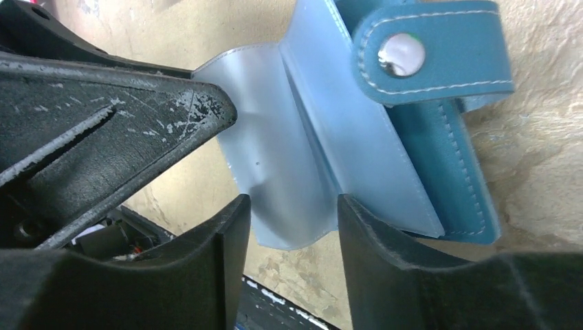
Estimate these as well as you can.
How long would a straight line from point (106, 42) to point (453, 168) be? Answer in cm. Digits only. 36.5
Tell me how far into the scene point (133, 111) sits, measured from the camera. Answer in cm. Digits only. 9.0
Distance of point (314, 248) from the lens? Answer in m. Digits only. 0.185
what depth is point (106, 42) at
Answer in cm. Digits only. 31.6
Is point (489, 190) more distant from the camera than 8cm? yes
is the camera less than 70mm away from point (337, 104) no
